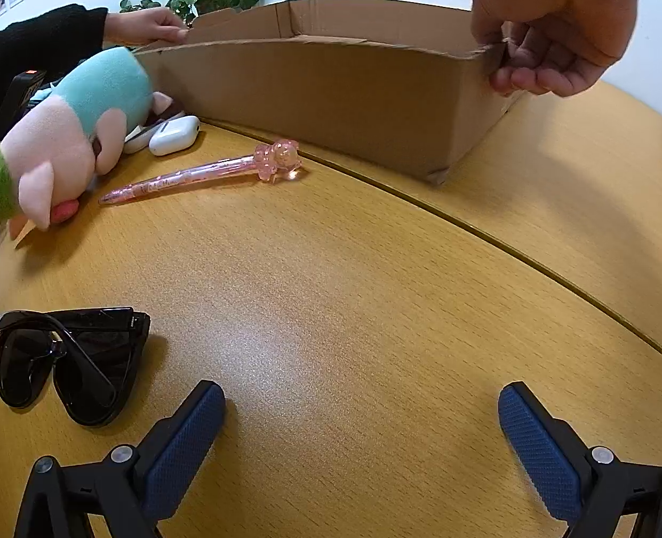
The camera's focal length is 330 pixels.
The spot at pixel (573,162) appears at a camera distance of 203 mm.
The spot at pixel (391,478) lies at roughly 88 mm from the camera.
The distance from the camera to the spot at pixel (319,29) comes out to 383 mm.
